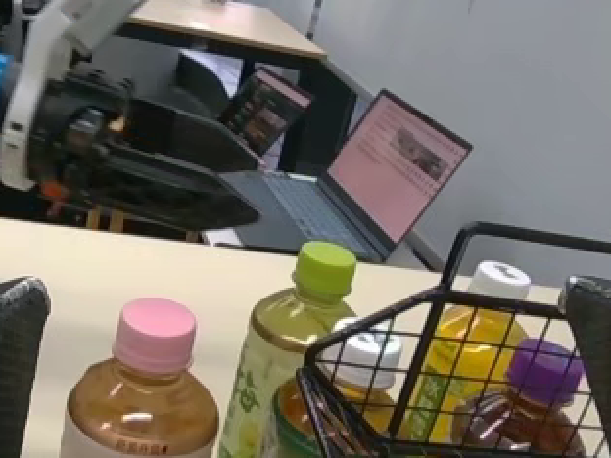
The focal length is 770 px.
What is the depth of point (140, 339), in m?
0.286
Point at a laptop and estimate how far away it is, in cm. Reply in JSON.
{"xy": [398, 159], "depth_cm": 122.3}
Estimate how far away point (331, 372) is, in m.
0.247
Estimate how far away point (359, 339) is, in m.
0.313
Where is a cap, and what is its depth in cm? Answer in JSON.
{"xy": [155, 335], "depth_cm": 28.5}
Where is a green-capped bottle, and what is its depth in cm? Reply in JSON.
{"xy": [290, 320], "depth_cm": 38.3}
